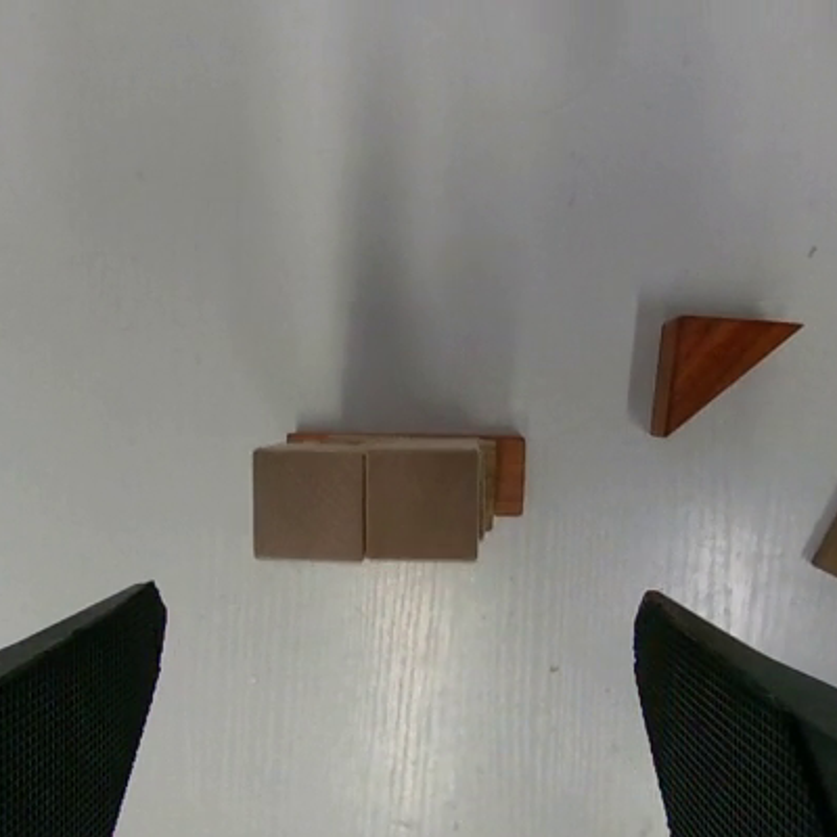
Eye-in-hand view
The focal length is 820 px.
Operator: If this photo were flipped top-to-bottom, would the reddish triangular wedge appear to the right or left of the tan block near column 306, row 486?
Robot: Right.
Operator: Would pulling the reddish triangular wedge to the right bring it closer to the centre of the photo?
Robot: No.
